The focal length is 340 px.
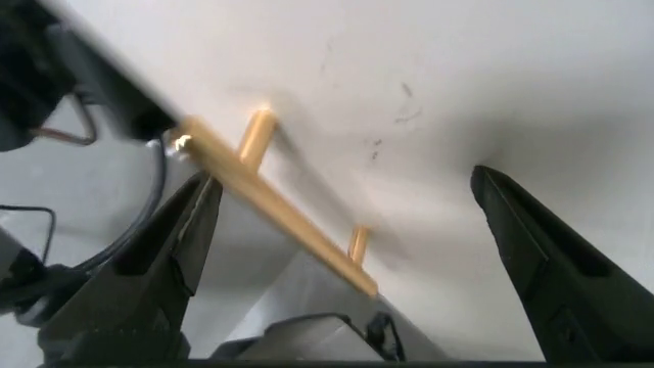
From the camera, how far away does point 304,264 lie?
0.955 meters

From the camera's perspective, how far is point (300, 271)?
3.137ft

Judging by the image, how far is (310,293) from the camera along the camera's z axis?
911 millimetres

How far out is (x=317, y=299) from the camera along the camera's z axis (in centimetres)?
89.3
